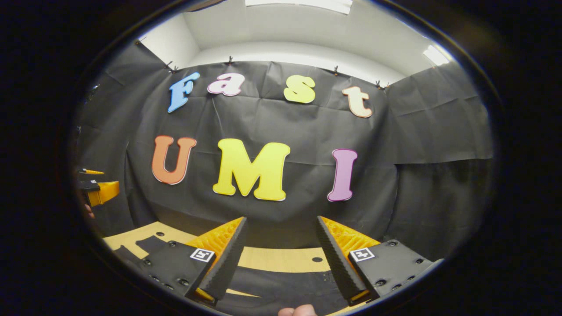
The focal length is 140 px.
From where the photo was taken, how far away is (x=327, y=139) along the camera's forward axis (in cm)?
70.6

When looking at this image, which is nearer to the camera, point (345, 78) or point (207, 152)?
point (207, 152)

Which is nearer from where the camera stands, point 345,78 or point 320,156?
point 320,156

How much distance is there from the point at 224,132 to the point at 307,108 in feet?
1.54

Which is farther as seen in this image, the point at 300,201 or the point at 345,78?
the point at 345,78

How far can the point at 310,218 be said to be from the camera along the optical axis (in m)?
0.64

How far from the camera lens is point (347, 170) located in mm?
683

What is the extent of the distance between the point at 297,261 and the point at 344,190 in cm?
48.1

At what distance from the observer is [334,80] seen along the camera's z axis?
80.3 centimetres

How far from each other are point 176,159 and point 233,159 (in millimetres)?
329

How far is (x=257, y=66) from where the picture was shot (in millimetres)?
726

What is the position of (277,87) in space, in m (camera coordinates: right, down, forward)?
(-0.031, -0.496, 0.719)

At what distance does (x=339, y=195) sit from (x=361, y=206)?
0.661 ft

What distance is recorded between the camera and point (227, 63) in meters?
0.70

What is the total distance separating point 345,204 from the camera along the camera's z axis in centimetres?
67.8

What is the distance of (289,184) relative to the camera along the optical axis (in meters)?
0.64

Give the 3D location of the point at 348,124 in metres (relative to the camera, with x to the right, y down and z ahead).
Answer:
(0.392, -0.248, 0.739)

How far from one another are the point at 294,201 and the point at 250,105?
1.940 feet

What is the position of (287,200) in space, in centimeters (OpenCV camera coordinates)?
(2.4, 20.3, 62.3)

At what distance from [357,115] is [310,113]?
1.068 feet

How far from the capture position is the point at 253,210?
0.60 meters
